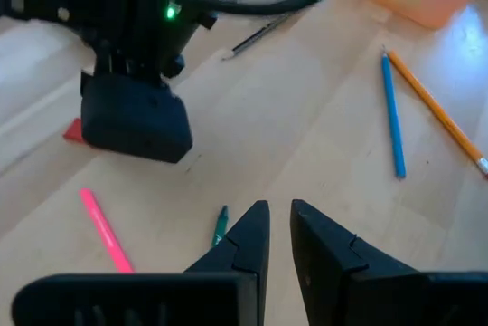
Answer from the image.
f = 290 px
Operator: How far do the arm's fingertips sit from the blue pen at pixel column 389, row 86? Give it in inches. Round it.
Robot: ~11 in.
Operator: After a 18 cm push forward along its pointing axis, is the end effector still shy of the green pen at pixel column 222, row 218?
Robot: No.
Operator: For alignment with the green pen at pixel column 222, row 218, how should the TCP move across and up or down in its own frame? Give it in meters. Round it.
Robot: 0.03 m to the left, 0.06 m down.
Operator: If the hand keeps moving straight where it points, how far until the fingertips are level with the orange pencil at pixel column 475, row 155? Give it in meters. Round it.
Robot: ~0.17 m.
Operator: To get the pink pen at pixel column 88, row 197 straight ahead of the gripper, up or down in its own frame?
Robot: Down.
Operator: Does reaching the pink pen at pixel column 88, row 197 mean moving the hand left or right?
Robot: Left.
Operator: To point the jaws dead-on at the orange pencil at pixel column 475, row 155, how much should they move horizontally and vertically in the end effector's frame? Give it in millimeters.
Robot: 204 mm to the right, 29 mm down.
